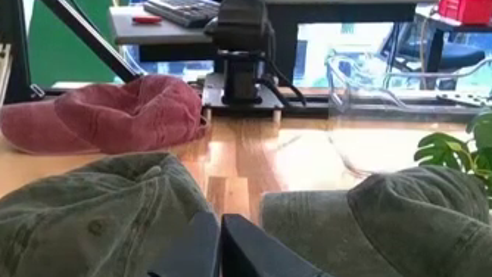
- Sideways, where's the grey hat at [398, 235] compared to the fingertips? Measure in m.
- 0.158 m to the right to line up with the grey hat at [398, 235].
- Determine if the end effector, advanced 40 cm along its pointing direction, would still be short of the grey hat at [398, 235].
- No.
